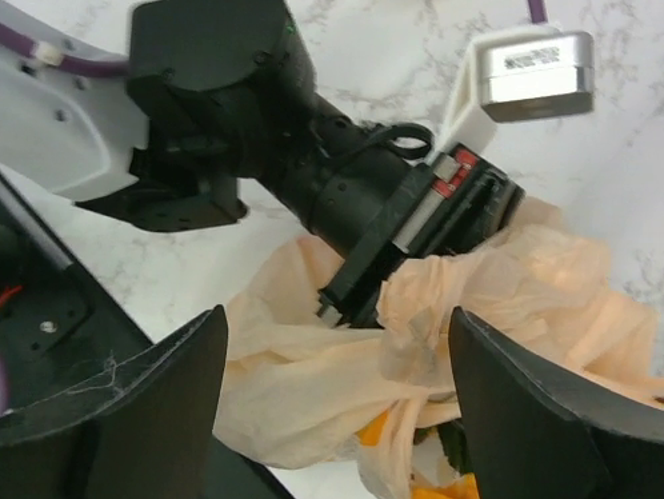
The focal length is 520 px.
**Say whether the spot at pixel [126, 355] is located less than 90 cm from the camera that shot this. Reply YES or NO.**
YES

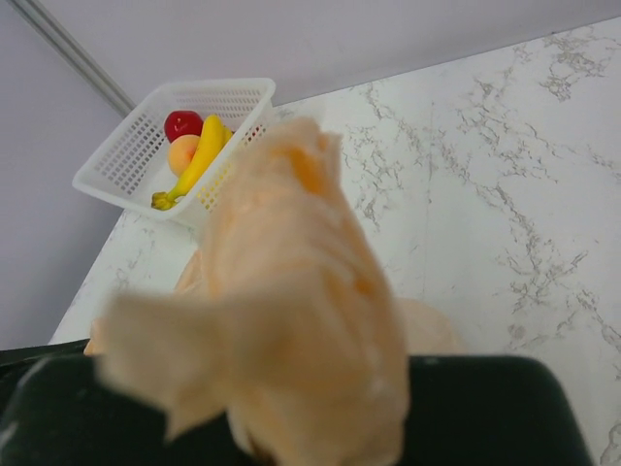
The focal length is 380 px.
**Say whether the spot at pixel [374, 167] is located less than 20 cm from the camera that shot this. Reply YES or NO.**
NO

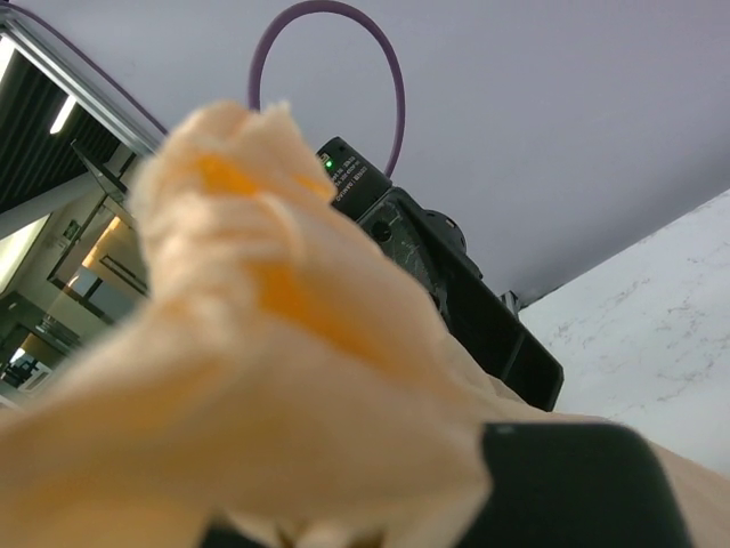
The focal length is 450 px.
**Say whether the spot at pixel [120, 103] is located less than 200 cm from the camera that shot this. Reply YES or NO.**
YES

